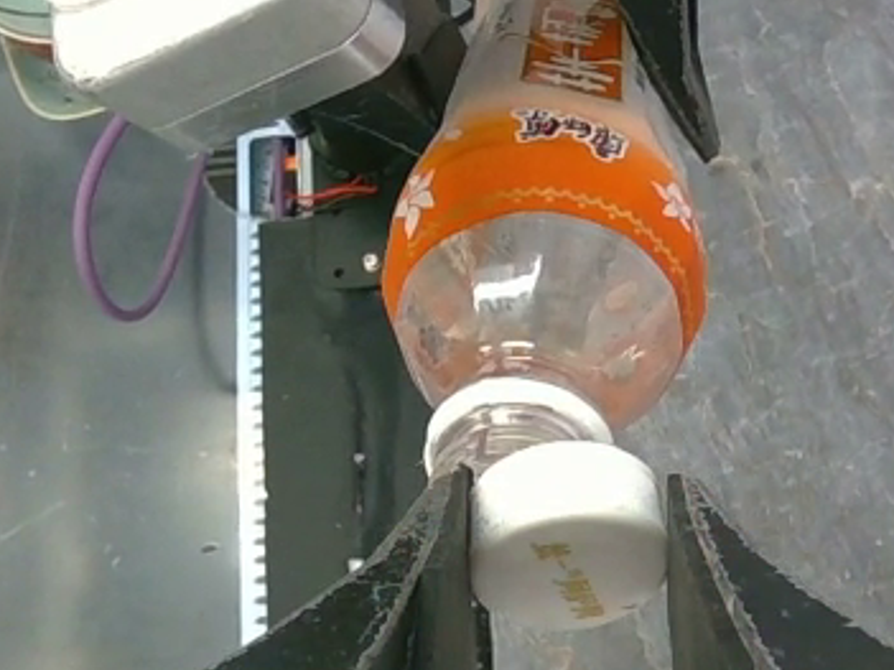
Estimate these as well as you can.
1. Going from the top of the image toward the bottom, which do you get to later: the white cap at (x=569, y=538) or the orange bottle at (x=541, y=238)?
the white cap
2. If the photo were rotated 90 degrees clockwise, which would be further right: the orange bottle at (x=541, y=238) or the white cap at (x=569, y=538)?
the orange bottle
